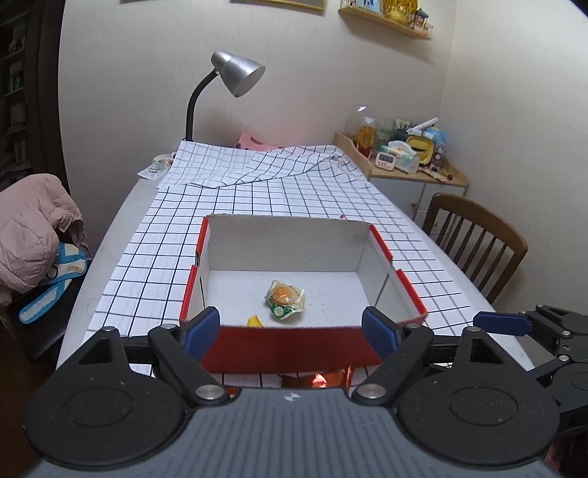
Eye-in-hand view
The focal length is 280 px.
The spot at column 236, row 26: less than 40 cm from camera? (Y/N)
N.
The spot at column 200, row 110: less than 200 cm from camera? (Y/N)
Y.
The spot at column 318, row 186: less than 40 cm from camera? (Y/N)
N.
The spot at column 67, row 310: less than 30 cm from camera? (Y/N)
N.
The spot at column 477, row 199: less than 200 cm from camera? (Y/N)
Y.
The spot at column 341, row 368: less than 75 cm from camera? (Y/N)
Y.
